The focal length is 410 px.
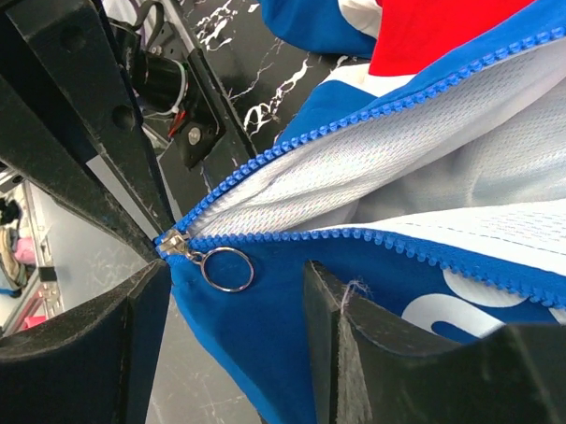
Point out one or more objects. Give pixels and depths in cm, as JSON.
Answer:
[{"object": "slider", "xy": [173, 244], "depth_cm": 15.7}, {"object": "zipper teeth", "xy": [422, 95], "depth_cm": 13.5}]

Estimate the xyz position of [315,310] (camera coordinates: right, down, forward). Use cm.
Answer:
(0.9, 2.7, 11.3)

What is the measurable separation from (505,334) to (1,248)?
230.2 centimetres

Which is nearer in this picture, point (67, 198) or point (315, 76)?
point (67, 198)

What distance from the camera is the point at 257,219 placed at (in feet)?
0.52

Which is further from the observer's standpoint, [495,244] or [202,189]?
[202,189]

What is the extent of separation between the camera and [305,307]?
0.14 metres

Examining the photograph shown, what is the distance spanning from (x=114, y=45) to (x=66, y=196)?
0.187 ft

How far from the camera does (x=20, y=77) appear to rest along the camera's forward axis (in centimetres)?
12.6

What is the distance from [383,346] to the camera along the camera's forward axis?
67 mm

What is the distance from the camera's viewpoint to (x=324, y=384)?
0.10 metres

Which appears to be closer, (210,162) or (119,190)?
(119,190)

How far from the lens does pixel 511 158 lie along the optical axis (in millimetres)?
227

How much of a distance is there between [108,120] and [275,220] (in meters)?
0.07

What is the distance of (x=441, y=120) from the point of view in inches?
6.02

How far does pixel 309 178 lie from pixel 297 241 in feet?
0.08

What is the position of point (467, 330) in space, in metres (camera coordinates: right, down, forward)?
(0.062, 0.040, 0.141)

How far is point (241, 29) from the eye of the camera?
0.42 m
